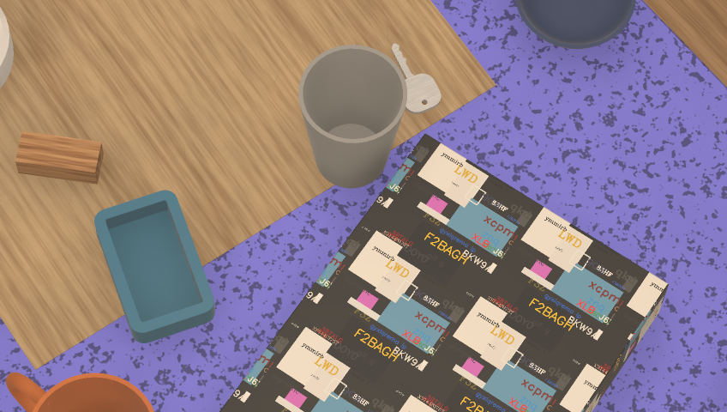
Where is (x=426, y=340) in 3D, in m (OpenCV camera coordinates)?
(0.042, 0.089, 1.661)

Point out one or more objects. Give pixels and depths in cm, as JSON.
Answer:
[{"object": "cup", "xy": [351, 110], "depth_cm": 176.3}, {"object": "key", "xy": [417, 87], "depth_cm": 179.1}]

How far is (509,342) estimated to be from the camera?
65.42 inches

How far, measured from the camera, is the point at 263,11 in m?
1.817

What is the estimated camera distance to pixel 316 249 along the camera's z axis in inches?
68.71

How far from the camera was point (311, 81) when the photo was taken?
5.576ft

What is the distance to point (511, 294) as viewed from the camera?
5.495 ft

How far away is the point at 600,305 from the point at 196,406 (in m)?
0.281

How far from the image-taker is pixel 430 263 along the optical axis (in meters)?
1.683

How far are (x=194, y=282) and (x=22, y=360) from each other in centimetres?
12.8

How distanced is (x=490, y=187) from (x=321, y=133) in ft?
0.410

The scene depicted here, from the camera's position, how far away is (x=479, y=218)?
1696mm

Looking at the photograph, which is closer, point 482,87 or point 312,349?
point 312,349

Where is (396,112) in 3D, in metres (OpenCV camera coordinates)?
(0.022, -0.063, 1.709)

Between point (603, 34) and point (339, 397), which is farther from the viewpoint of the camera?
point (603, 34)

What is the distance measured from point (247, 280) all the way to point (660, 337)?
11.31 inches

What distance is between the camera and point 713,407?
5.593 feet

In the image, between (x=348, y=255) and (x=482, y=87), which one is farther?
(x=482, y=87)
